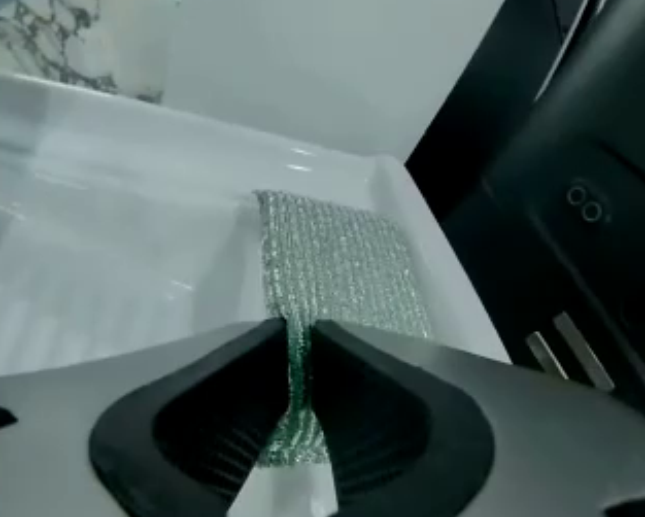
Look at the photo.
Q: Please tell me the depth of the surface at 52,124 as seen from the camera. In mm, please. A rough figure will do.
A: 136 millimetres
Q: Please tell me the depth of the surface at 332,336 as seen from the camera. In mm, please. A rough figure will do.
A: 105 millimetres
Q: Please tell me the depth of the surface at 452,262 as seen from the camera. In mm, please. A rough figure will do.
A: 181 millimetres
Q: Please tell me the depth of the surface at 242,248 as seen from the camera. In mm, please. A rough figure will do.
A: 171 millimetres
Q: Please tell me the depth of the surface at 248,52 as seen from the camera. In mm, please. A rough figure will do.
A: 192 millimetres
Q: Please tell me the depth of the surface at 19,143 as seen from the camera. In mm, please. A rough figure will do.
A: 126 millimetres
